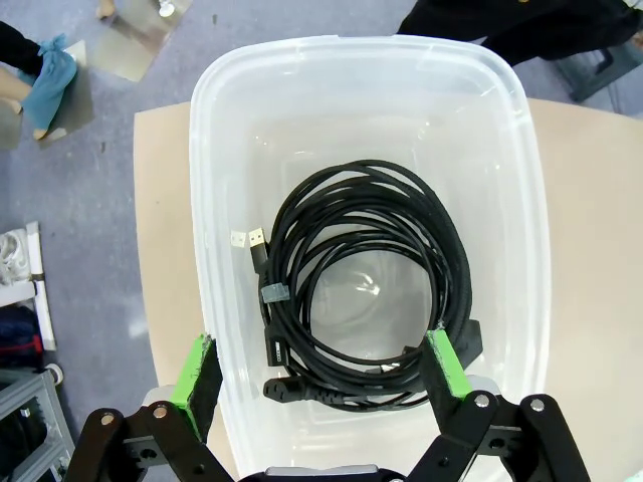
<question>Looking at this photo, what's the depth of the spot at pixel column 606, row 256? In millimetres, please. Roughly is fine. Reply in plain English.</question>
<answer>Maybe 333 mm.</answer>
<question>Depth estimate for the spot at pixel column 204, row 270, please. In millimetres, please. Roughly is fine. Reply in plain English.</question>
<answer>The depth is 184 mm.</answer>
<question>What depth would a depth sensor at the camera report for the spot at pixel column 80, row 357? In millimetres, please. Roughly is fine. Reply in plain English.</question>
<answer>I'd say 1159 mm.</answer>
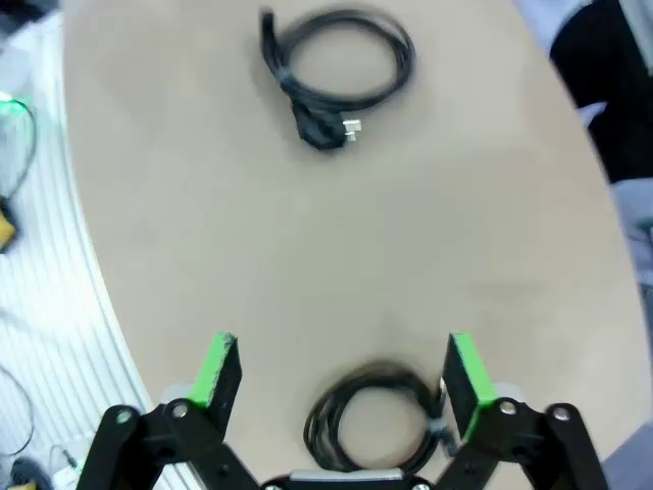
<question>Looking at this photo, what's the depth of the coil at column 337, row 71? In millimetres, please. Roughly is fine. Reply in plain English.</question>
<answer>Maybe 361 mm.</answer>
<question>Depth estimate for the spot at pixel column 156, row 271, please. In millimetres, please. Roughly is fine. Reply in plain English.</question>
<answer>The depth is 345 mm.</answer>
<question>What depth would a depth sensor at the camera report for the spot at pixel column 585, row 348? In millimetres, please. Roughly is fine. Reply in plain English.</question>
<answer>I'd say 354 mm.</answer>
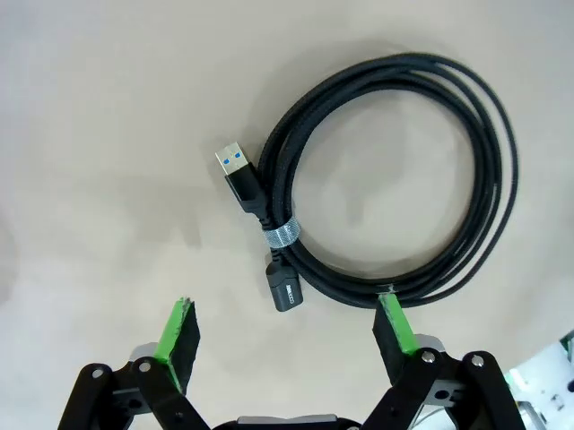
<question>Looking at this photo, what's the depth of the coil at column 404, row 73? In millimetres, please. Roughly is fine. Reply in plain English.</question>
<answer>Maybe 136 mm.</answer>
<question>Depth estimate for the metal plug at column 235, row 163, please. In millimetres, please. Roughly is fine. Reply in plain English.</question>
<answer>The depth is 147 mm.</answer>
<question>What depth would a depth sensor at the camera report for the spot at pixel column 139, row 128? In millimetres, please. Roughly is fine. Reply in plain English.</question>
<answer>I'd say 142 mm.</answer>
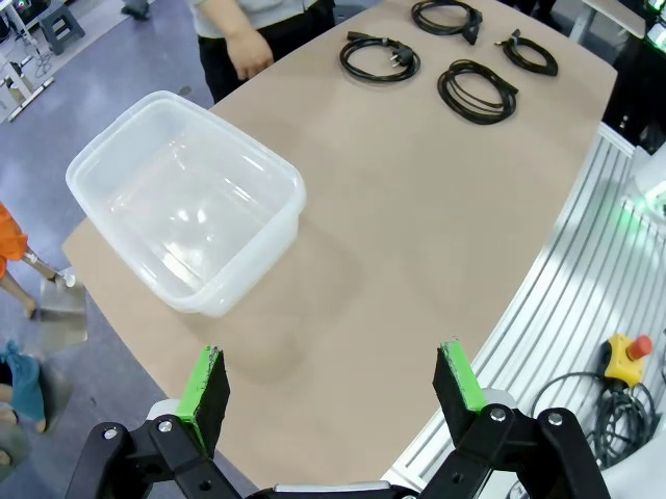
<question>Looking at this photo, what's the depth of the spot at pixel column 233, row 106? In millimetres, please. Roughly is fine. Reply in plain English.</question>
<answer>Maybe 637 mm.</answer>
<question>Depth estimate for the spot at pixel column 309, row 152, please. In millimetres, please. Roughly is fine. Reply in plain English.</question>
<answer>The depth is 581 mm.</answer>
<question>What depth would a depth sensor at the camera report for the spot at pixel column 646, row 195? In millimetres, please. Roughly is fine. Reply in plain English.</question>
<answer>I'd say 680 mm.</answer>
